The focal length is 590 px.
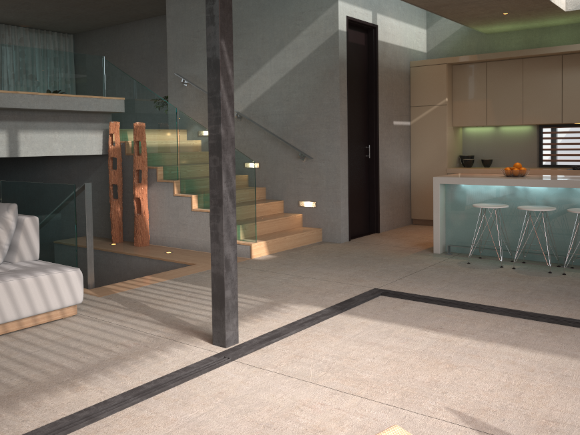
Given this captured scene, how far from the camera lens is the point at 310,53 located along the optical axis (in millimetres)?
7713

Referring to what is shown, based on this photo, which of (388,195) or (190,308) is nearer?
(190,308)

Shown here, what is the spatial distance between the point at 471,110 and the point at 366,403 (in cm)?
664

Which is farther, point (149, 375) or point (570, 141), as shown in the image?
point (570, 141)

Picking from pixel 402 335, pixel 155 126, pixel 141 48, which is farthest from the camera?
pixel 141 48

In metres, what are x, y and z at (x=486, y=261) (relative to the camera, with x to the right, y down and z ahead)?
(2.14, 0.48, 6.45)

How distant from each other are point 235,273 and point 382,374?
1131mm

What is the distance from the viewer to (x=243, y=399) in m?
3.19

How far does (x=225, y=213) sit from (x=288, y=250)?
11.7 feet

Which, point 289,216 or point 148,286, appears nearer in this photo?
point 148,286

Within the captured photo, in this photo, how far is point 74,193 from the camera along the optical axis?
5.31m

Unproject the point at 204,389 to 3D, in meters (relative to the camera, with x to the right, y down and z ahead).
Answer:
(-0.47, 0.94, 3.33)

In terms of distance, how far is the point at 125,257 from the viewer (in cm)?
738

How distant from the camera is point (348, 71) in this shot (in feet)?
25.1

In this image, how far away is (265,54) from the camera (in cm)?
818

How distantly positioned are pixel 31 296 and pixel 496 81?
692cm

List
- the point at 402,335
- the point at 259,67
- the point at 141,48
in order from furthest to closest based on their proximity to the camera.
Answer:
1. the point at 141,48
2. the point at 259,67
3. the point at 402,335

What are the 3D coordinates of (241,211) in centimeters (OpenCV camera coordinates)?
(-57, -8, 698)

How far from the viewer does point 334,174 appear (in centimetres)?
771

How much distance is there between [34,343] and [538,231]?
5.03m

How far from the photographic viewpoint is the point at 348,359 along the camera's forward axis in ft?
12.3

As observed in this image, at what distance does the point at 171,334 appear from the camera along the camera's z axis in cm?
420

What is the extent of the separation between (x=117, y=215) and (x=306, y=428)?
5.79m
